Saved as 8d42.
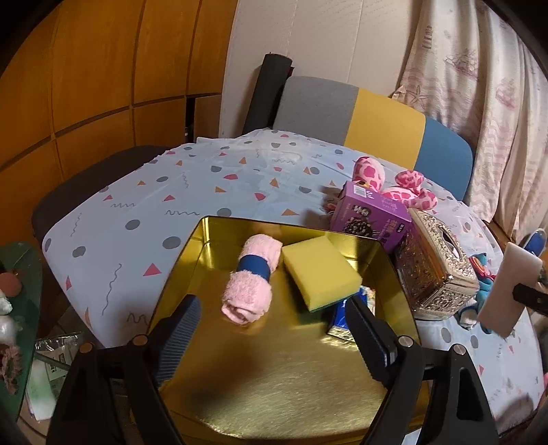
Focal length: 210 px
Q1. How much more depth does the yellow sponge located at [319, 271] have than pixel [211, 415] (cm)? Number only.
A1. 10.7

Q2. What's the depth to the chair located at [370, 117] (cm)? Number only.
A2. 81.8

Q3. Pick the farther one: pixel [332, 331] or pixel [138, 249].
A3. pixel [138, 249]

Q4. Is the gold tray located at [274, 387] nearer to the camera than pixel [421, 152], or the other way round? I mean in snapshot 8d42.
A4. gold tray located at [274, 387]

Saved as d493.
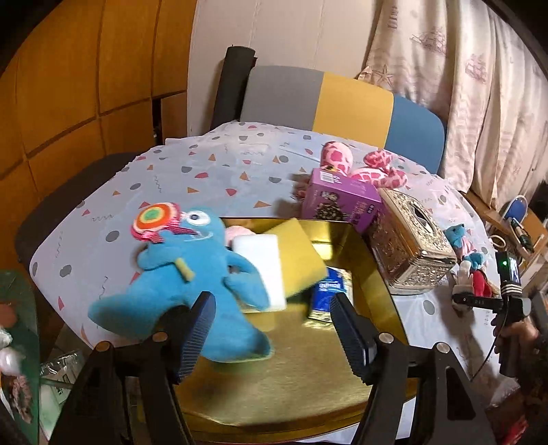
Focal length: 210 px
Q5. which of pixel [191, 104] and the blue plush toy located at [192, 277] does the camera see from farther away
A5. pixel [191, 104]

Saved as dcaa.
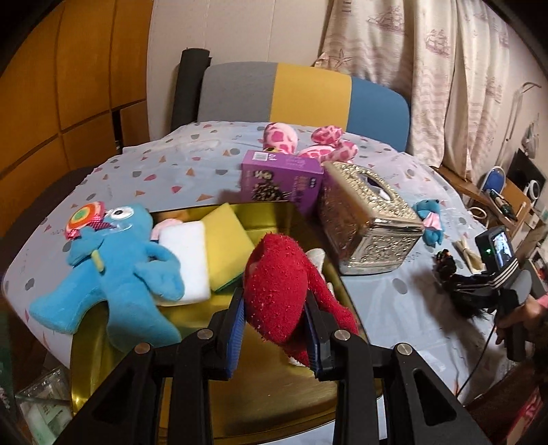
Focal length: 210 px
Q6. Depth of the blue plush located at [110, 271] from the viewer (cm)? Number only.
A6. 14.6

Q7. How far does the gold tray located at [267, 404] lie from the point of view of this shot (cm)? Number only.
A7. 15.4

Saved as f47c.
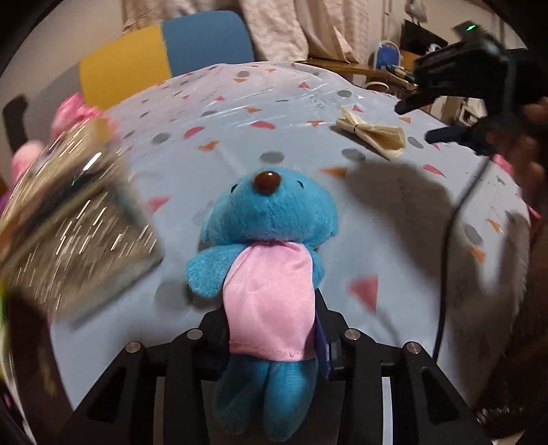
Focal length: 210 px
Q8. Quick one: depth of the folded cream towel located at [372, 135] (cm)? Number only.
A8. 23.5

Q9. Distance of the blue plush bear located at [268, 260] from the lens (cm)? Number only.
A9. 9.9

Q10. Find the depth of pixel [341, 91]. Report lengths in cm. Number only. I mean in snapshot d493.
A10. 80.8

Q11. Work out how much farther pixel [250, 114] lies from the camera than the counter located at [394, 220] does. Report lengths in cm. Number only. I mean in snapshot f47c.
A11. 14.5

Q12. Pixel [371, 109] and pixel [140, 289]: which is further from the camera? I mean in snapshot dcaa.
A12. pixel [371, 109]

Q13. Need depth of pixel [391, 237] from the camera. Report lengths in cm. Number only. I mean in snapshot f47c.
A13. 15.4

